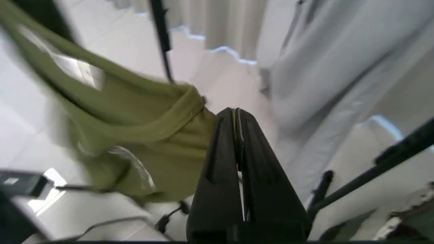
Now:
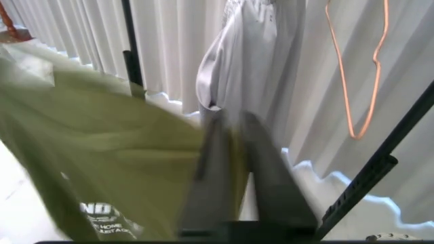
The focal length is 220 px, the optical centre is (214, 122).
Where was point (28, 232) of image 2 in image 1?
[64, 163]
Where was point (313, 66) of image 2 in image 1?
out of view
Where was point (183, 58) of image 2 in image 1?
out of view
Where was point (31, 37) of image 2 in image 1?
out of view
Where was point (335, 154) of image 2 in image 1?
[383, 94]
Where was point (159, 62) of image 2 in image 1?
out of view
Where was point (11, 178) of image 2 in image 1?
[41, 114]
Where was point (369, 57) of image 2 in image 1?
out of view
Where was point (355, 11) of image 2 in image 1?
out of view
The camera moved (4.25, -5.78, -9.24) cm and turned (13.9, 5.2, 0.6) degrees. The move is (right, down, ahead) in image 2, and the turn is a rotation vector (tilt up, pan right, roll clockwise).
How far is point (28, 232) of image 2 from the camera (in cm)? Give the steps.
Match in image 1: (64, 163)
Lens distortion: small
With the camera's turn undone = (64, 163) rotated by (-13.9, -5.2, -0.6) degrees = (19, 230)
Disparity in x = 19 - 28 = -9 px, too small to triangulate
Estimated depth ≈ 93.3 cm
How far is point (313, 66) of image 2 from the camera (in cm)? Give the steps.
Match in image 1: out of view, so can't triangulate
Estimated depth ≈ 100.0 cm
